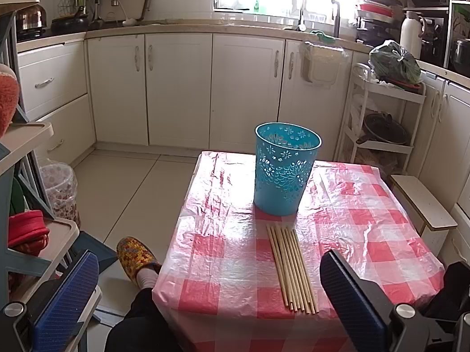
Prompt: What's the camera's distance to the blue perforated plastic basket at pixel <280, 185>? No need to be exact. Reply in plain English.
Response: Around 51 centimeters.

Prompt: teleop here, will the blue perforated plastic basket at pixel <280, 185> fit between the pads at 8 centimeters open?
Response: No.

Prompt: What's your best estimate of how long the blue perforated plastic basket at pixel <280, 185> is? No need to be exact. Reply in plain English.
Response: Roughly 20 centimeters.

